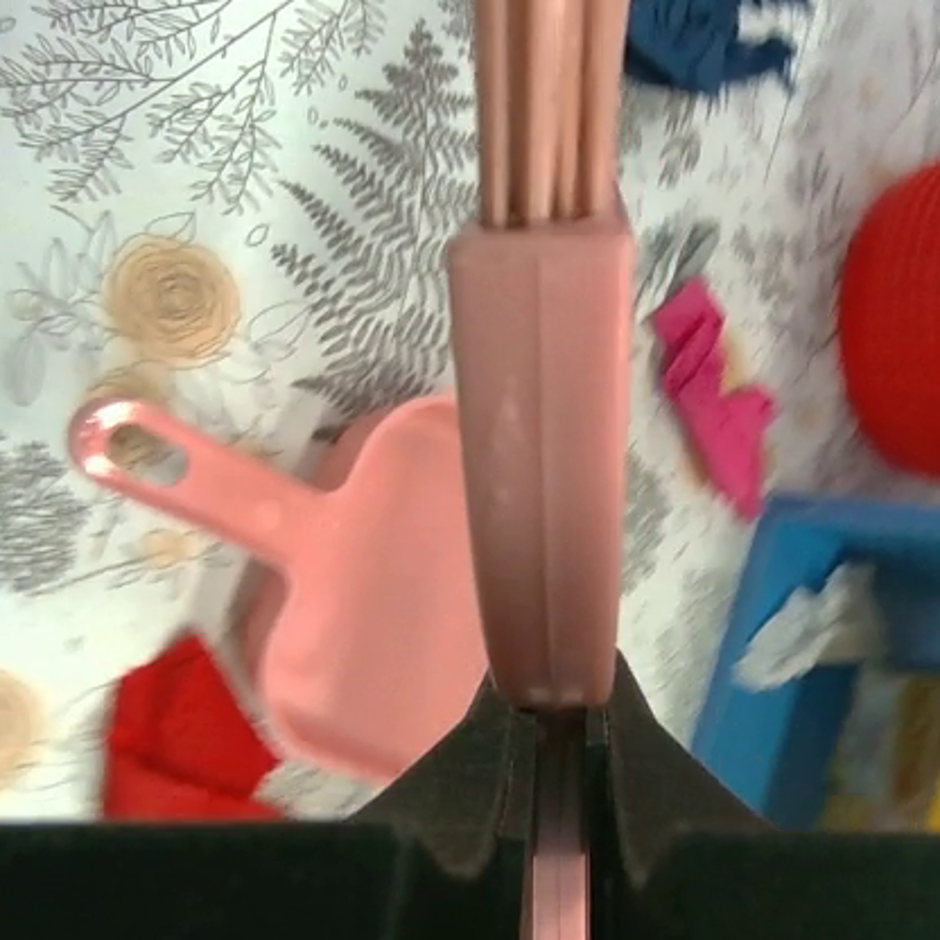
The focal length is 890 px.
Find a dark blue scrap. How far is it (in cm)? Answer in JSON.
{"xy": [681, 46], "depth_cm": 35.2}
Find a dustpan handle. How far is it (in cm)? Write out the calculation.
Pixel: (229, 491)
Edges: (169, 514), (208, 437)
Size in pixels = √((208 - 169)² + (514 - 437)²) = 86 px
Actual size ≈ 2.5 cm
Distance = focal length · actual size / size in pixels = 890 · 2.5 / 86 = 25.9 cm
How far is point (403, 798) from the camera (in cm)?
8.3
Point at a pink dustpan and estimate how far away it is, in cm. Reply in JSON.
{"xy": [371, 660], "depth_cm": 33.6}
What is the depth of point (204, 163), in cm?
28.3
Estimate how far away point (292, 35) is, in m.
0.29
